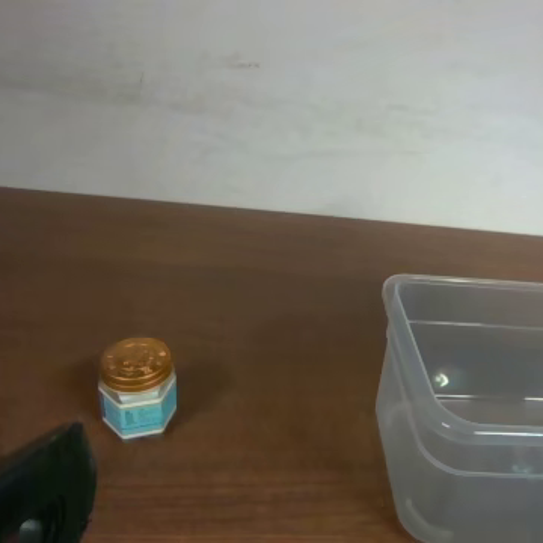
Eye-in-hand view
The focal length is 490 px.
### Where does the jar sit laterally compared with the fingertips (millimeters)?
left 111

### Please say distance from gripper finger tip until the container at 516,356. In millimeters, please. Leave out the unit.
287

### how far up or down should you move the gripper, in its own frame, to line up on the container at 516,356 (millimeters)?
down 136

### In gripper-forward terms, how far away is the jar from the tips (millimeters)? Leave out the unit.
151

